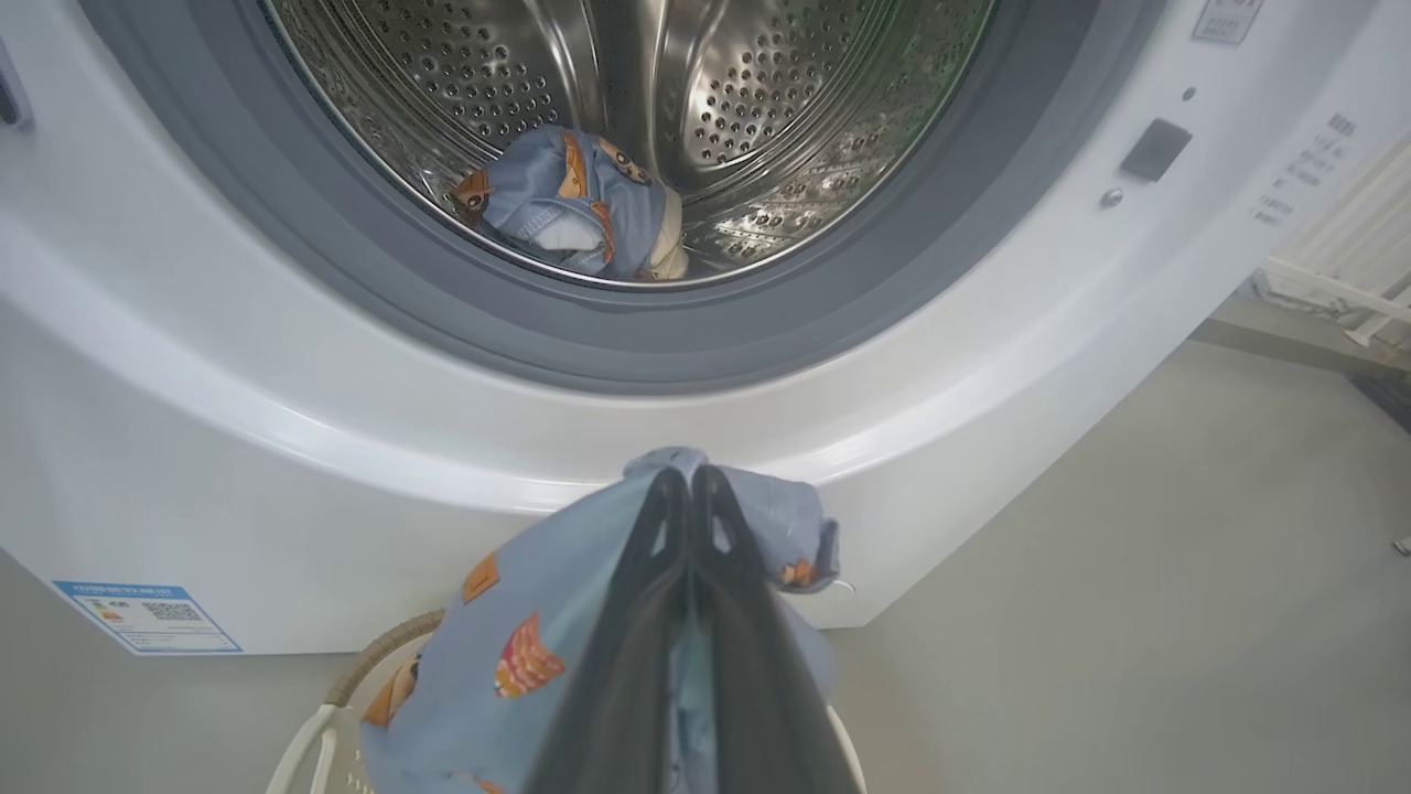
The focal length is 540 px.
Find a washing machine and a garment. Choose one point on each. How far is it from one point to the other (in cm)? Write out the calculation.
Washing machine: pixel (992, 180), depth ≈ 22.2 cm
Garment: pixel (560, 200), depth ≈ 32.1 cm
Offset in the image plane ≈ 20.6 cm
Depth offset = 32.1 − 22.2 = 9.9 cm
Straight-line distance = √(offset in the image plane² + depth offset²) = √(20.6² + 9.9²) = 22.9 cm
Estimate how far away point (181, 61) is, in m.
0.144
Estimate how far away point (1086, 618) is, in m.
0.583
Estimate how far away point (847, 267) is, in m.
0.278
